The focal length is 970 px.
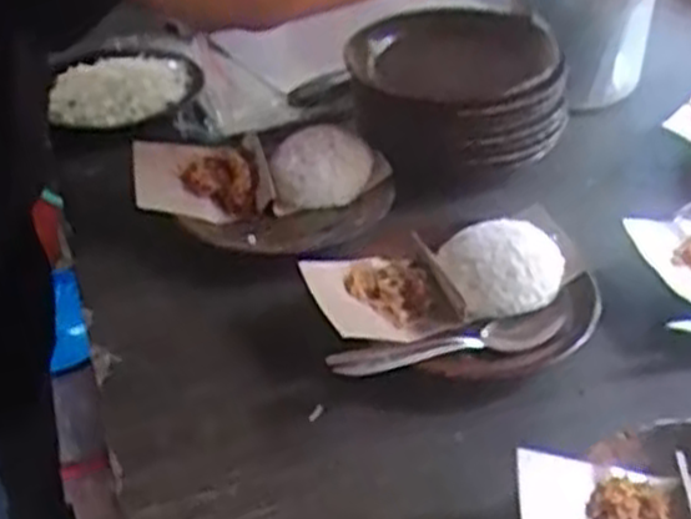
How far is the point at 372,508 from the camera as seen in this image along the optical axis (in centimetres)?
59.2

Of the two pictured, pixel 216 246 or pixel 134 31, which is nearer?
pixel 216 246

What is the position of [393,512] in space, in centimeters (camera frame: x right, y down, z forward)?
(2.9, 15.5, 58.9)

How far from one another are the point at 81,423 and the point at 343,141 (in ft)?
3.27

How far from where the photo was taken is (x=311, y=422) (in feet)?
2.14

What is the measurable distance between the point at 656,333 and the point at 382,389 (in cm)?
20.2

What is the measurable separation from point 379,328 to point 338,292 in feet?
0.15

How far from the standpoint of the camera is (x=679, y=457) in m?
0.59

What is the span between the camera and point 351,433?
2.114 feet

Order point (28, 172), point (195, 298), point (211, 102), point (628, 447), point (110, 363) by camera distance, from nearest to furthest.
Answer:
point (628, 447), point (110, 363), point (195, 298), point (28, 172), point (211, 102)

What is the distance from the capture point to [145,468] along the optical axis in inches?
24.75

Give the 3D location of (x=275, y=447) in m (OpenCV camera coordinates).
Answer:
(-0.047, 0.126, 0.643)

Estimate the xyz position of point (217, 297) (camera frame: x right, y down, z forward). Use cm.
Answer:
(-10.4, 3.1, 78.2)

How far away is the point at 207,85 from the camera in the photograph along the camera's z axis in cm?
103.2

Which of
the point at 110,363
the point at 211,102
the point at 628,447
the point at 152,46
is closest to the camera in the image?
the point at 628,447

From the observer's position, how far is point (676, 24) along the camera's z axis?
121.0cm

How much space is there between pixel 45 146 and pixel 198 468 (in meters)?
0.36

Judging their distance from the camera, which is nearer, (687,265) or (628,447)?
(628,447)

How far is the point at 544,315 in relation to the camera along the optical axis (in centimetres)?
70.9

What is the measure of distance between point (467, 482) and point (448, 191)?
1.014 ft

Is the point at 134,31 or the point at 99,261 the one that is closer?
the point at 99,261

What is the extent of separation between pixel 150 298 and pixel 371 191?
0.21 metres

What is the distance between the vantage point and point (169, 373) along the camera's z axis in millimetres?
717
